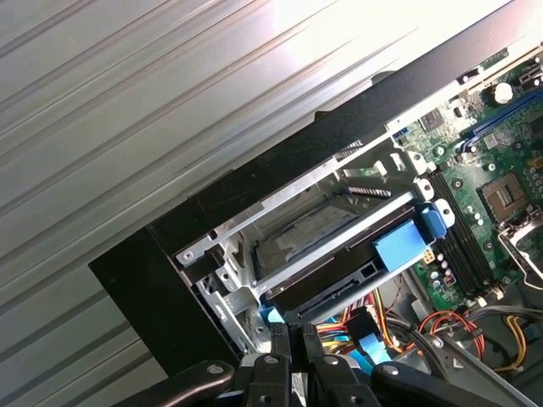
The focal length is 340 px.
Checking: how far is point <271, 256> from my camera right now in inches? Answer: Approx. 10.4 inches
Checking: how far is point <482, 292> from my camera right now in inches? Answer: Approx. 13.2 inches
Checking: how far is the disk located at <339, 271> from my camera right now in inches? Answer: Approx. 7.6 inches
